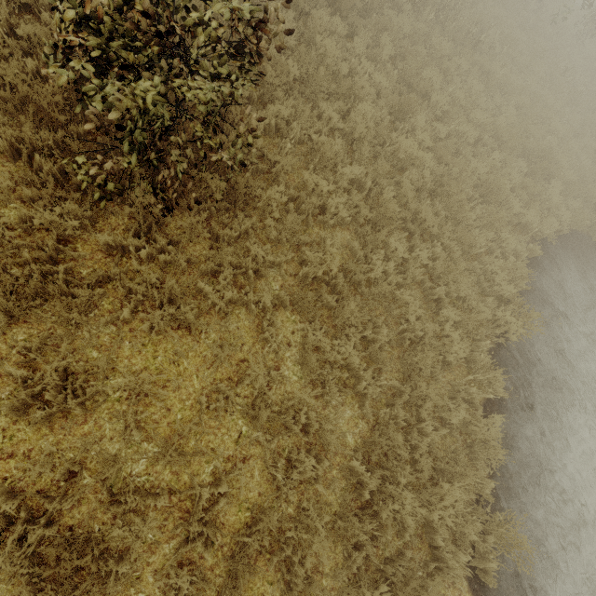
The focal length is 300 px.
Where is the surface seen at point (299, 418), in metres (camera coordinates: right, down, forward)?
(0.02, 1.57, 3.89)

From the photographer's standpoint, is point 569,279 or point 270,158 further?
point 569,279

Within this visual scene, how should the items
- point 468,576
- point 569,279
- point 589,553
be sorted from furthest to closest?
point 569,279, point 589,553, point 468,576

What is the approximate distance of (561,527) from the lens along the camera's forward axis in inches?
216

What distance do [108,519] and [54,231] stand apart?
10.5ft

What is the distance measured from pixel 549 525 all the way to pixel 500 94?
12.5 metres

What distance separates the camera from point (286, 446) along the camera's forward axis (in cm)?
397

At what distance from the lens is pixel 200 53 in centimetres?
358

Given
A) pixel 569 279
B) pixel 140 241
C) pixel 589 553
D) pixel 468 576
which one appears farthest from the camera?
pixel 569 279

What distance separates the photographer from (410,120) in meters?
7.56

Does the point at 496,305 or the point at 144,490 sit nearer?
the point at 144,490

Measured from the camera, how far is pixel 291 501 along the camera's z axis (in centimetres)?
377

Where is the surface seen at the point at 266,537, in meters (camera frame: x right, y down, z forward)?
(-0.34, 2.58, 3.20)

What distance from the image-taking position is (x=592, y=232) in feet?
33.8

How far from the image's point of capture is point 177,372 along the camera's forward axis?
3.77m

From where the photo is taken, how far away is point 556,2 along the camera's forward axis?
66.3 feet

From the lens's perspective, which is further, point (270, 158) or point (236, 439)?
point (270, 158)

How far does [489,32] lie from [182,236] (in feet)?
52.0

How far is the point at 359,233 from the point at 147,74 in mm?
4005

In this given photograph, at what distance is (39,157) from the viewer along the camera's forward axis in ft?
12.1

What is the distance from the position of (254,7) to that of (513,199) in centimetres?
812

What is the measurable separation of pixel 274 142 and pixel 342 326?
12.8ft

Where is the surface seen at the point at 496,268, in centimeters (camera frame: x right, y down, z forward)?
(449, -66, 672)
